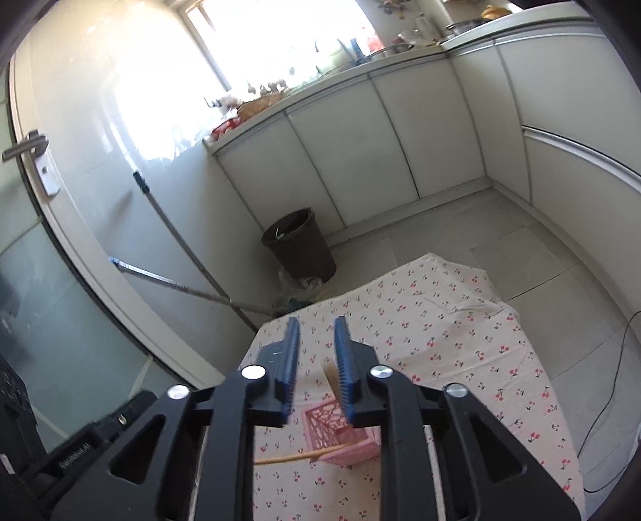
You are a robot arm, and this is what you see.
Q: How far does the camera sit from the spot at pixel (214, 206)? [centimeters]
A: 96.4 cm
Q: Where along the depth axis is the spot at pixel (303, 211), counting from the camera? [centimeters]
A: 113.2 cm
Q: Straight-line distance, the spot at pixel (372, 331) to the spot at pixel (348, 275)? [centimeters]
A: 64.7 cm
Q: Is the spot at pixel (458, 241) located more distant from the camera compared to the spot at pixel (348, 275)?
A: No
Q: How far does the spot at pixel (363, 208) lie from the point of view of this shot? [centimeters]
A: 117.7 cm
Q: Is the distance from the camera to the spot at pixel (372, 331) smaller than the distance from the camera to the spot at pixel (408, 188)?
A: Yes
